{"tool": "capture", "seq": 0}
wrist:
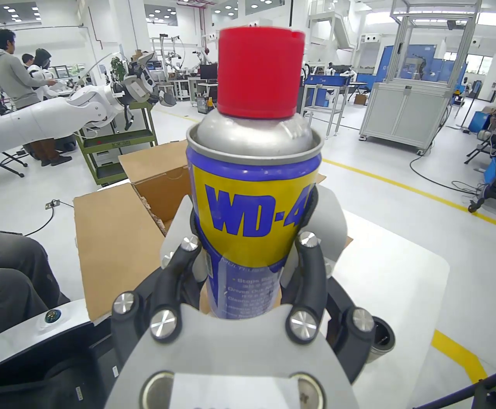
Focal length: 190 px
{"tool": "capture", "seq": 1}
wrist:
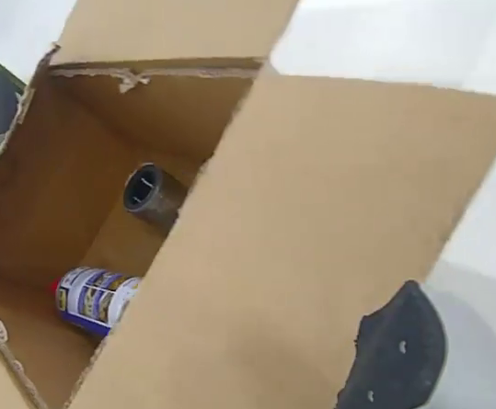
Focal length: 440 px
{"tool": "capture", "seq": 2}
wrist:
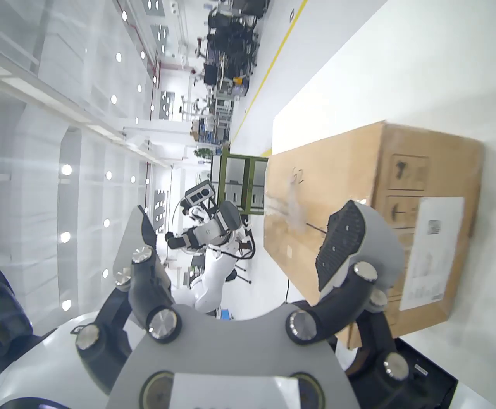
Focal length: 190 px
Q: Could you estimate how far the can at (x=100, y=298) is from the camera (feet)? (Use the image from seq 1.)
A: Somewhere near 1.2 feet.
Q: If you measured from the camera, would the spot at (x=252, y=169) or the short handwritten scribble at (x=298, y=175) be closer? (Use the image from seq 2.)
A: The nearer one is the short handwritten scribble at (x=298, y=175).
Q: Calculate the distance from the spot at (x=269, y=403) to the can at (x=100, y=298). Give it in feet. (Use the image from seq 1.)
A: Roughly 0.9 feet.
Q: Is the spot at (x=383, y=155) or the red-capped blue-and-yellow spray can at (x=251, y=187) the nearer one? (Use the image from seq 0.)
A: The red-capped blue-and-yellow spray can at (x=251, y=187) is closer to the camera.
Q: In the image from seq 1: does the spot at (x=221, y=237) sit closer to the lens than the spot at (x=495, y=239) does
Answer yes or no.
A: yes
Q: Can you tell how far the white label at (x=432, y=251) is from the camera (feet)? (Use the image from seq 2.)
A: About 0.6 feet.
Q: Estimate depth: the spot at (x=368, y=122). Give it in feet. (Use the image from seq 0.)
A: 9.6 feet from the camera.
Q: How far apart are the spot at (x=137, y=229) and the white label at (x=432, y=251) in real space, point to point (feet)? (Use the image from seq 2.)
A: Around 1.0 feet, point to point.
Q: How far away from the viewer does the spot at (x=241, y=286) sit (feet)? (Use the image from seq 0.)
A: The spot at (x=241, y=286) sits about 0.3 feet away.
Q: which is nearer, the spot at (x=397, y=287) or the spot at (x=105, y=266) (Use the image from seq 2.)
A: The spot at (x=397, y=287) is the nearer one.
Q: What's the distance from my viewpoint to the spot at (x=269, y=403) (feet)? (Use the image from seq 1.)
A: Looks like 0.5 feet.
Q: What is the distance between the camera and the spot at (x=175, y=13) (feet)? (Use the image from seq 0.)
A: I'd say 16.6 feet.
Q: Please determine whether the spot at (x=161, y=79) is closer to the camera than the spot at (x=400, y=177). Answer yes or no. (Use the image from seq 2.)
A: no
